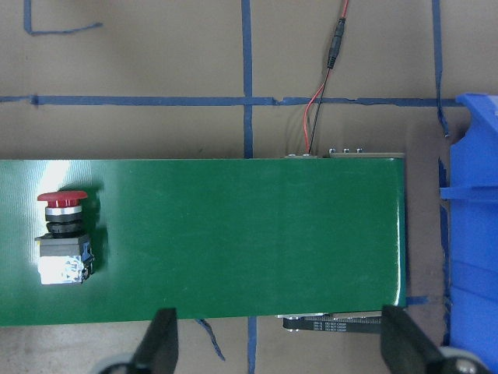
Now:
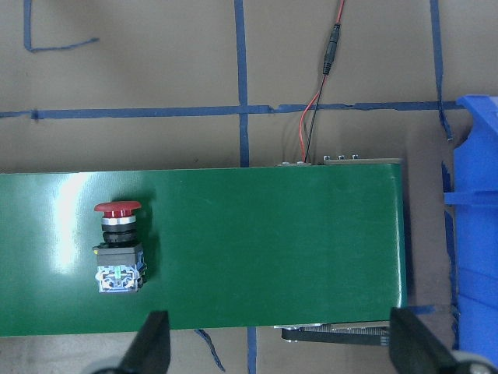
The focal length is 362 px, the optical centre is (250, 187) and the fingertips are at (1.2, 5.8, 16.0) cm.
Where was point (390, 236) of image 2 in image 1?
[390, 229]
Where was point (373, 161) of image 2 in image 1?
[378, 155]
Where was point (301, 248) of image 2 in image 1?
[302, 239]
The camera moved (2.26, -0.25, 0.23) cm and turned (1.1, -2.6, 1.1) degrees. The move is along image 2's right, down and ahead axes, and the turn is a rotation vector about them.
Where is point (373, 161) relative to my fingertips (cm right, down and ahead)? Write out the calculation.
Same point in image 1: (378, 155)
Lens distortion: small
With the camera's turn undone = (378, 155) rotated by (-1.1, 2.6, -1.1) degrees = (396, 159)
Shift in x = 396 - 373 = 23 px
Pixels from centre = 396 - 250 = 146 px
Depth = (focal length * move right - pixels from centre * move ahead) / shift = (362 * 2.26 - 146 * 0.23) / 23 = (818.12 - 33.58) / 23 = 784.54 / 23 = 34.1 cm
Right of the camera = (x - centre x) * depth / focal length = (373 - 250) * 34.1 / 362 = 11.6 cm
Down from the camera = (y - centre y) * depth / focal length = (161 - 187) * 34.1 / 362 = -2.4 cm
From the fingertips = (right, down, depth) - fingertips = (11.6, -2.4, 34.1) - (1.2, 5.8, 16.0) = (10.4, -8.2, 18.1) cm
Between the fingers? no
